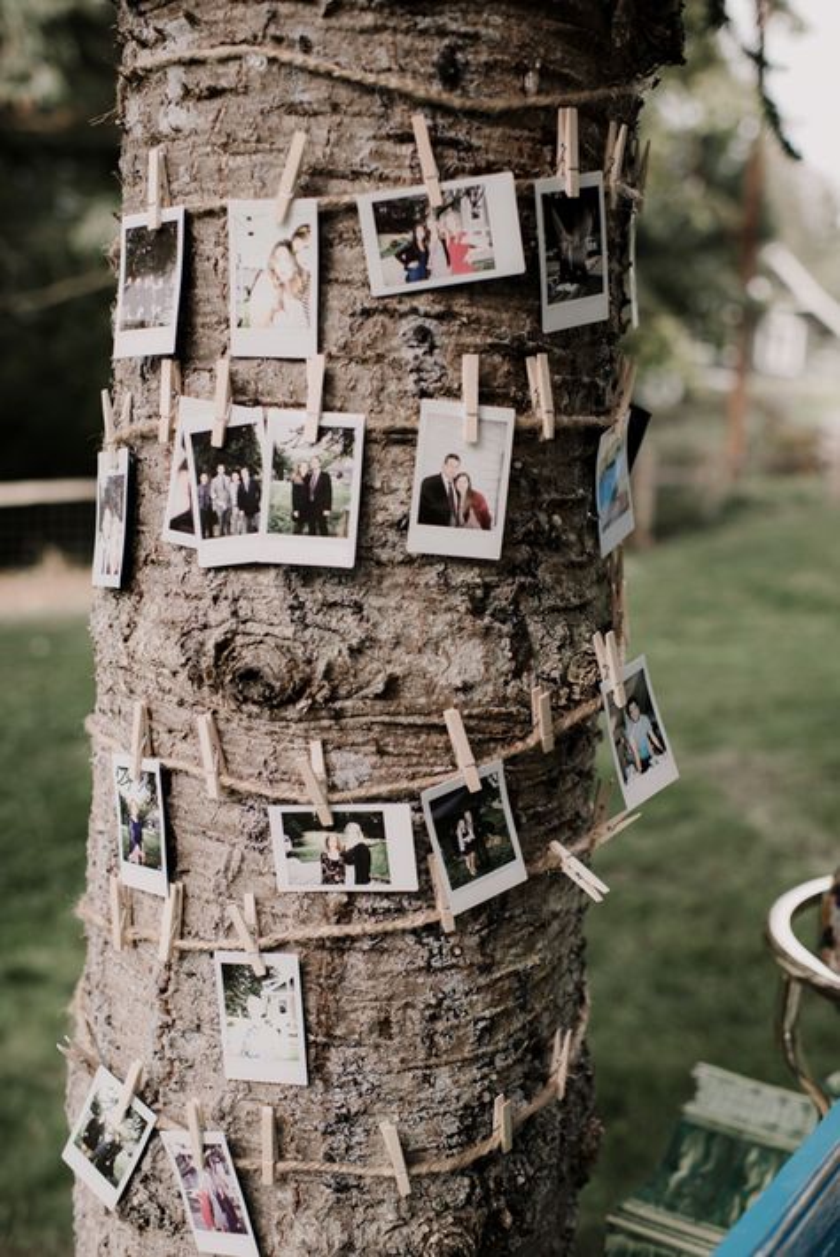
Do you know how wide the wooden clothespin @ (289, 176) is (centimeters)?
It measures about 0.8 cm.
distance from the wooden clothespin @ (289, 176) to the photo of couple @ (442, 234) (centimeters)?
Around 8.8 cm, point to point.
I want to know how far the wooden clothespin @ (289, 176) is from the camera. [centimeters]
Its depth is about 97.7 cm.
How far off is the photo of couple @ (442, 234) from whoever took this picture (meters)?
0.995 m.
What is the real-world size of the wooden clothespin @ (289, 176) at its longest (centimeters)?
Around 5.0 cm, longest side.
